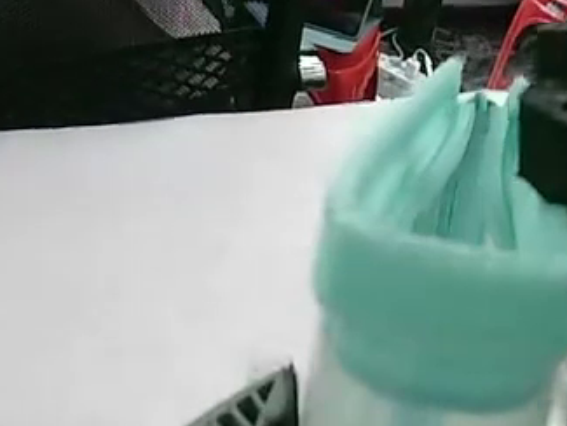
which is nearer, the surface at [89, 229] or the surface at [292, 332]
Tell me briefly.
Answer:
The surface at [292, 332].
The surface at [112, 367] is how far from the camera? Tell me briefly.
Answer:
About 332 mm from the camera.
What margin of depth does the surface at [198, 285] have over the surface at [34, 421]? Tell me briefly.
Answer:
Just about 64 mm.
Camera-to-surface at [84, 267] range? Tell me briefly.
Answer:
Depth: 383 mm.
